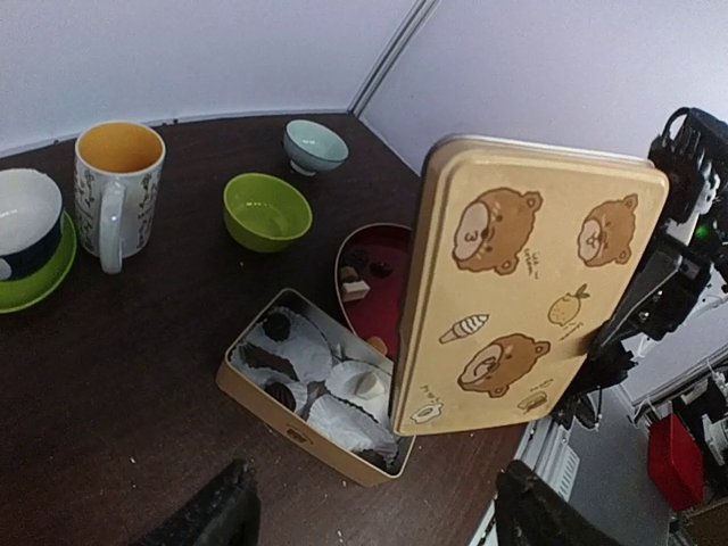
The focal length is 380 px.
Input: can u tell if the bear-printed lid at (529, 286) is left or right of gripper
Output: right
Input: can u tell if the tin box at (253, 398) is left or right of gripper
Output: left
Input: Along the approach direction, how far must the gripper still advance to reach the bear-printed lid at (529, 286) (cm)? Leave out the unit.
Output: 8.8
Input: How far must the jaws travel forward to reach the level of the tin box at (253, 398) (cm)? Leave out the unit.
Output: 18.1
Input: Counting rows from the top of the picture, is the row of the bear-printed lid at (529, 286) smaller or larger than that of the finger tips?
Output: smaller
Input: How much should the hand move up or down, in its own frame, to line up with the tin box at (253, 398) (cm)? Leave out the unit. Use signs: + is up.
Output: -13.4
